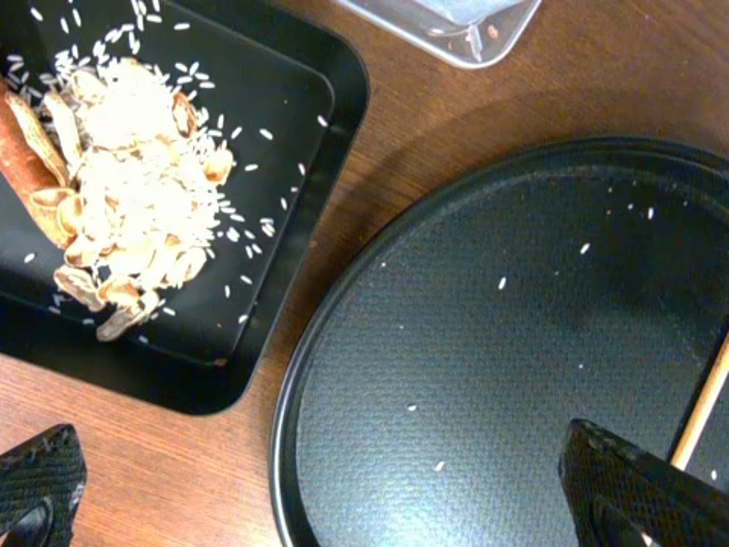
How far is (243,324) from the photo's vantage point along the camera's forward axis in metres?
0.27

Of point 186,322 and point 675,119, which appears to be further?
point 675,119

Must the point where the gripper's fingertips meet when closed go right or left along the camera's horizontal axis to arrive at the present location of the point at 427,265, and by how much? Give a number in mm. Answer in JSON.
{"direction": "right", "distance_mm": 43}

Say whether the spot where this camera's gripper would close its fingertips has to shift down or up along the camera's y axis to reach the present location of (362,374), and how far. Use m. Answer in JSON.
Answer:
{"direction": "down", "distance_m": 0.024}

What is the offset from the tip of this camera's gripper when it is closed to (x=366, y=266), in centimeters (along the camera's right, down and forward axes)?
(0.9, -3.8, 16.9)

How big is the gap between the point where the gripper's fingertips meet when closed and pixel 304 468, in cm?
21.6

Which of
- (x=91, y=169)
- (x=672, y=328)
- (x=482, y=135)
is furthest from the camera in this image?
(x=672, y=328)

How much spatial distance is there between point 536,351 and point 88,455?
10.59 inches

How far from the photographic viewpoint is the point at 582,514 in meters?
0.09

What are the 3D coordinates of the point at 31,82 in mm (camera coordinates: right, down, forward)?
(-158, -90, 220)

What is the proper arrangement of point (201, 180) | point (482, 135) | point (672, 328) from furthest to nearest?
point (672, 328) → point (482, 135) → point (201, 180)

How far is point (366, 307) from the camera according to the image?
27.6cm

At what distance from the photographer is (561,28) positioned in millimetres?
266

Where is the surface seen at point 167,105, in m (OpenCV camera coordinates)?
(-0.095, -0.081, 0.231)

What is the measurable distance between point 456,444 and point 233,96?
0.24 m

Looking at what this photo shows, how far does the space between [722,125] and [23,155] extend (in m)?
0.37

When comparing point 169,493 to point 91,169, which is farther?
point 169,493

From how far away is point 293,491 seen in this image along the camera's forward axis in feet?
0.94

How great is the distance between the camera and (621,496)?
81 mm

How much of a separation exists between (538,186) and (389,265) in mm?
92

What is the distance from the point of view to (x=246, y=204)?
25.3 cm

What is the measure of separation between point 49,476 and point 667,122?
1.079 feet

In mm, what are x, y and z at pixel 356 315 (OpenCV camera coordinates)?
(-5, 23, 276)

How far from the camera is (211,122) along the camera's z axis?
240 mm

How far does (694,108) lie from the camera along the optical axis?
0.29m

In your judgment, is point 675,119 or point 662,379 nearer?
point 675,119

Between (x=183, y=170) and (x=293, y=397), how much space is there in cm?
13.2
